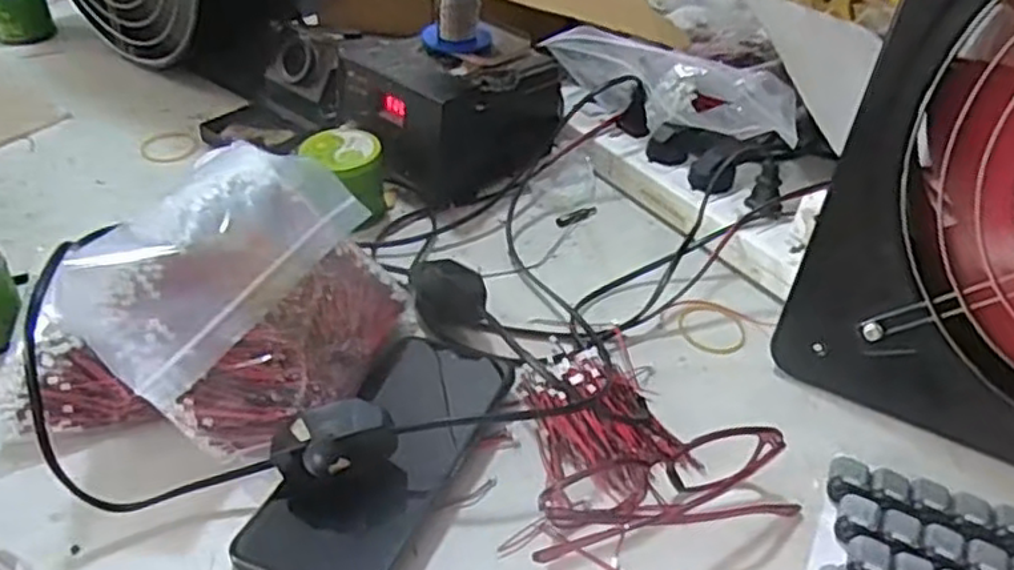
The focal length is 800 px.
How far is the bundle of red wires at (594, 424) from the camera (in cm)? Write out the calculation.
Edge pixels: (527, 375), (626, 498)
Physical size ≈ 8.7 cm
Size in pixels = √((626 - 527)² + (498 - 375)²) = 158 px
Depth = focal length · physical size / size in pixels = 800 · 8.7 / 158 = 44.1 cm
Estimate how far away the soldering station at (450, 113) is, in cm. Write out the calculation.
Edge pixels: (338, 113), (562, 113)
Physical size ≈ 17.8 cm
Size in pixels = 562 - 338 = 224 px
Depth = focal length · physical size / size in pixels = 800 · 17.8 / 224 = 63.6 cm
